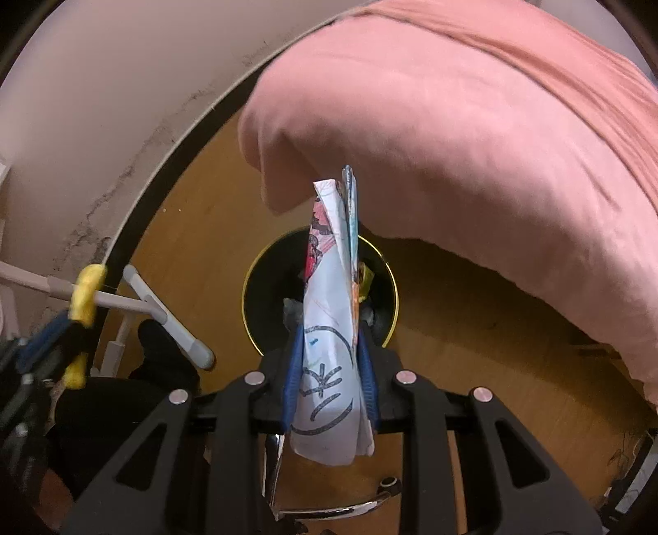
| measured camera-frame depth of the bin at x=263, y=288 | 44.8cm. |
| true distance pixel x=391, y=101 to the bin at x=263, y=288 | 36.3cm. |
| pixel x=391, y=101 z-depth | 21.9cm. |
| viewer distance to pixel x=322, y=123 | 24.8cm. |
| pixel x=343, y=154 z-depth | 26.6cm. |
